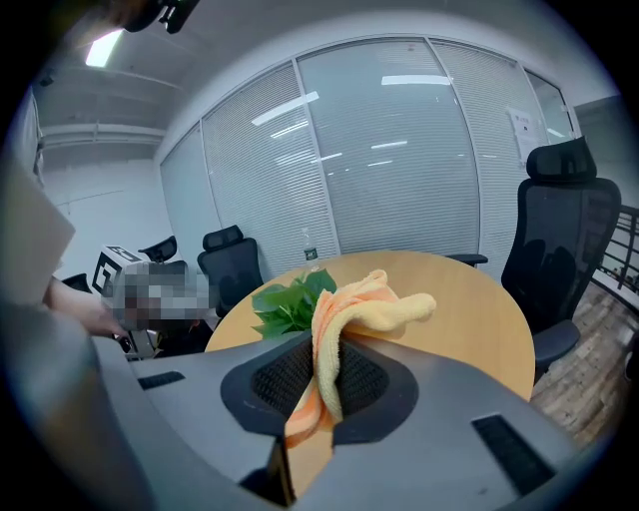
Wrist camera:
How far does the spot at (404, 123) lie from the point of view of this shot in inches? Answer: ~28.0 inches
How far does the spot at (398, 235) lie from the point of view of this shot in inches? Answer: ~37.5 inches
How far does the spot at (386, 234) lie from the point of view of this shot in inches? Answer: ~38.2 inches
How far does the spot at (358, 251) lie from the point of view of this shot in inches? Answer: ~41.6 inches
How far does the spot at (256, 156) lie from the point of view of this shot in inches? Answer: ~39.6 inches
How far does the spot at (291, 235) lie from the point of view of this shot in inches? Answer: ~44.9 inches
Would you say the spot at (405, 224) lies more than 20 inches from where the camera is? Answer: yes
